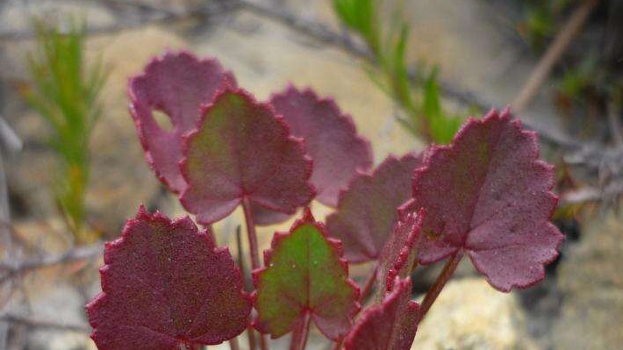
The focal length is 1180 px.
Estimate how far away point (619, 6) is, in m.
0.37
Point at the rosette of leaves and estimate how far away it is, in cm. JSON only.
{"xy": [306, 267], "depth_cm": 21.1}
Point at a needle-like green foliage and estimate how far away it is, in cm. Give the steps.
Pixel: (68, 111)
Edge pixels: (55, 27), (78, 239)
Apparent span = √((78 - 55)² + (239 - 27)²) = 213 px
Physical span ≈ 6.1 cm
Depth = focal length · physical span / apparent span = 1180 · 6.1 / 213 = 33.8 cm
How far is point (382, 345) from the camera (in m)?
0.20
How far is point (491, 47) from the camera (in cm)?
40.7
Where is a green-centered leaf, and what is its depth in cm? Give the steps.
Pixel: (304, 282)
Edge pixels: (305, 211), (325, 334)
Apparent span = √((325 - 305)² + (334 - 211)²) = 125 px
Physical span ≈ 2.2 cm
Depth = focal length · physical span / apparent span = 1180 · 2.2 / 125 = 20.8 cm
